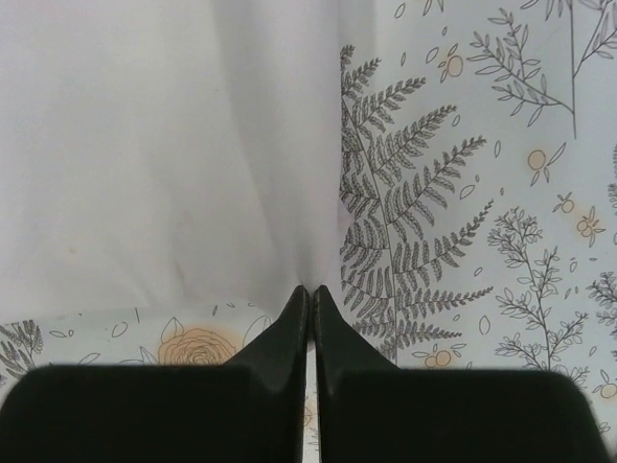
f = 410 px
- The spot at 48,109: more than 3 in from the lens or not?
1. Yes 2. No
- 1
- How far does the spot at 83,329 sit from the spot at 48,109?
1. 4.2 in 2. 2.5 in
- 1
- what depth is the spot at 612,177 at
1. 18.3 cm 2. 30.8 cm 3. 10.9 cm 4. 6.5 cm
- 1
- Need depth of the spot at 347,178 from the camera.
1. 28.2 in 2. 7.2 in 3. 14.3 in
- 2
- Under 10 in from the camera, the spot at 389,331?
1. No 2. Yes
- 2
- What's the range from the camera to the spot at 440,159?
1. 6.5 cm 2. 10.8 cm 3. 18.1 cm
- 3
